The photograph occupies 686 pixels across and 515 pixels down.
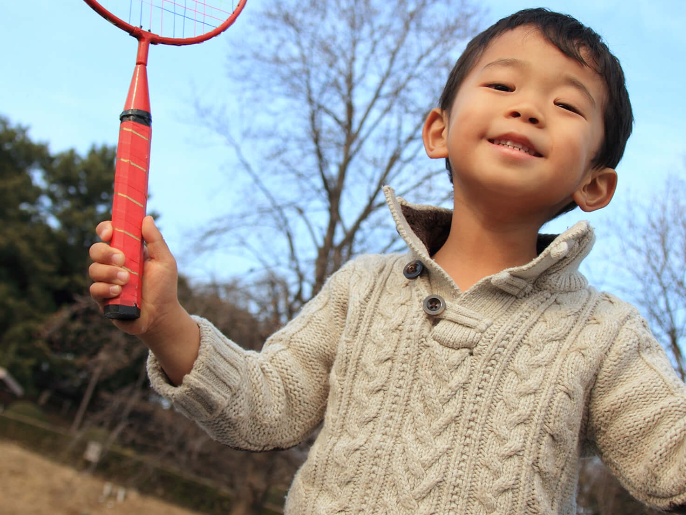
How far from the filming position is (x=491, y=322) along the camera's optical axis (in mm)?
1924

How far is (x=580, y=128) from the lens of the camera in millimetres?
2014

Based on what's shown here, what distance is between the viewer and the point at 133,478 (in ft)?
56.3

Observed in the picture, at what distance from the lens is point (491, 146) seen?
2016 mm

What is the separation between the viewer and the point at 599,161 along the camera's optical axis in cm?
220

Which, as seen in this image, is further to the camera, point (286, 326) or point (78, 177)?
point (78, 177)

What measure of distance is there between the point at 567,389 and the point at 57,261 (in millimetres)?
39732

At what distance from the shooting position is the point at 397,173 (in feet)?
49.8

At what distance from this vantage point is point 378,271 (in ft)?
7.26

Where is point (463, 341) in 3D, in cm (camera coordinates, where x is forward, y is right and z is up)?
(190, 27, -19)

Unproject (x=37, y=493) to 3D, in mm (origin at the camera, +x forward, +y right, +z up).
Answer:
(25064, -8805, -6807)

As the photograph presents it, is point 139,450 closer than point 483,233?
No

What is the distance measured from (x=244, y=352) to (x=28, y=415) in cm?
3023

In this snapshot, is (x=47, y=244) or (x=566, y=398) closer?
(x=566, y=398)

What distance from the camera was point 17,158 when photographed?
4249cm

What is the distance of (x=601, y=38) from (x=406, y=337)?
0.92 meters

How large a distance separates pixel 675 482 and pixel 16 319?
39.0m

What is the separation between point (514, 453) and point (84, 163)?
41.7 m

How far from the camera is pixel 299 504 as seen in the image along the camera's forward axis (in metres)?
1.94

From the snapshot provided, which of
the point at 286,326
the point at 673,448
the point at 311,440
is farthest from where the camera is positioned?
the point at 311,440

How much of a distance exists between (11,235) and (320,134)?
86.7 feet

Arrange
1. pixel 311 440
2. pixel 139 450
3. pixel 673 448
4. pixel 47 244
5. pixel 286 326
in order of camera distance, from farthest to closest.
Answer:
1. pixel 47 244
2. pixel 139 450
3. pixel 311 440
4. pixel 286 326
5. pixel 673 448

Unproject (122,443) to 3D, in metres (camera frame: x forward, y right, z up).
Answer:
(28.12, -7.16, -6.04)
